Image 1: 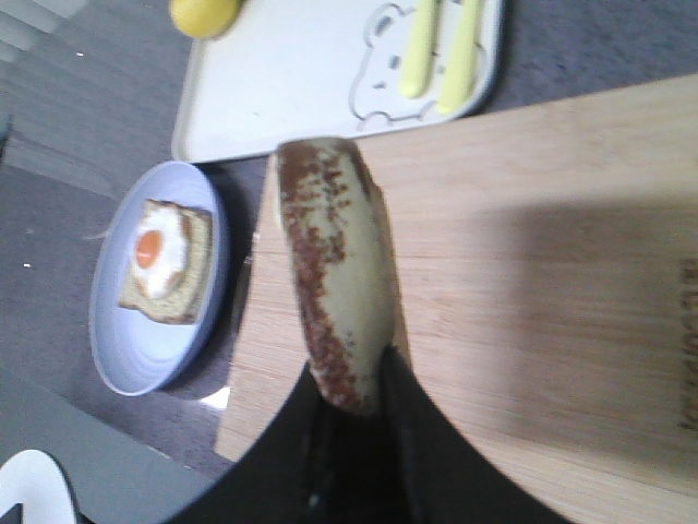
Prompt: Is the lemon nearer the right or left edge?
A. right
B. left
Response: B

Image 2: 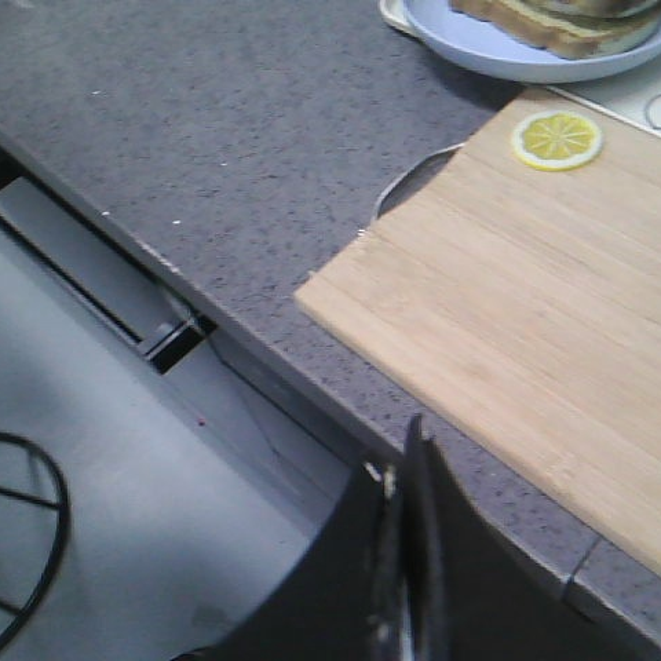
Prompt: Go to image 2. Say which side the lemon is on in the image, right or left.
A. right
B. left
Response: A

